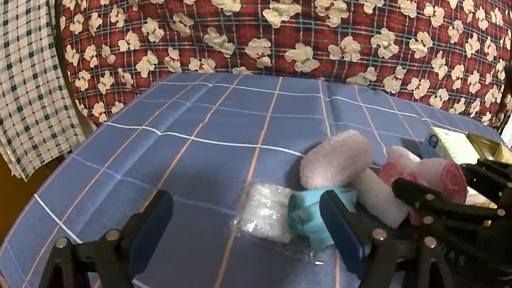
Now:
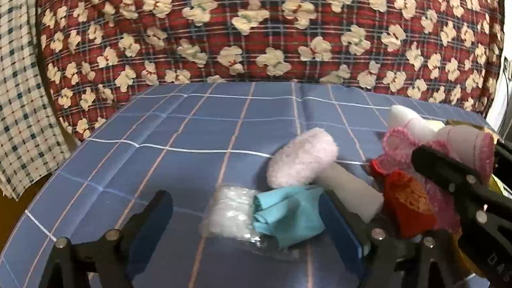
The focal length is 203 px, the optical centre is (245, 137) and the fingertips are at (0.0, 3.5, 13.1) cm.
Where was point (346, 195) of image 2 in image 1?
[377, 200]
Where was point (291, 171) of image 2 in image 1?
[327, 173]
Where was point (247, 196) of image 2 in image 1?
[282, 195]
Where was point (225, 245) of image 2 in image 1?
[254, 244]
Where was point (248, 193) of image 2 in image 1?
[282, 192]
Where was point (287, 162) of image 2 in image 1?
[323, 162]
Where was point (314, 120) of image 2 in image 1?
[342, 121]
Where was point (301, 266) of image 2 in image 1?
[330, 270]
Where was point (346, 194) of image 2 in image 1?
[377, 199]
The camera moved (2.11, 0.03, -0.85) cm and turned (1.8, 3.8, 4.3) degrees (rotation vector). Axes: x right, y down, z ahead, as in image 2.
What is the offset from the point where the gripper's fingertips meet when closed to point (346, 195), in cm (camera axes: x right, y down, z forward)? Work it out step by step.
In image 1: (377, 200)
Lens distortion: too large to triangulate
Estimated depth ≈ 16.3 cm
Right of the camera ≈ 9.3 cm
Down from the camera ≈ 5.3 cm
Offset = (right, down, depth) - fingertips = (9.3, 5.3, 16.3) - (0.0, 3.5, 13.1) = (9.3, 1.8, 3.2) cm
If I closed now, would that point be between the fingertips? no
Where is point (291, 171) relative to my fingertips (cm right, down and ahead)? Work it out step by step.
In image 1: (327, 173)
Lens distortion: too large to triangulate
Estimated depth ≈ 16.8 cm
Right of the camera = (x - centre x) × depth / focal length = (291 - 245) × 16.8 / 203 = 3.8 cm
Down from the camera = (y - centre y) × depth / focal length = (171 - 137) × 16.8 / 203 = 2.8 cm
Offset = (right, down, depth) - fingertips = (3.8, 2.8, 16.8) - (0.0, 3.5, 13.1) = (3.8, -0.7, 3.7) cm
If I closed now, would that point be between the fingertips? no
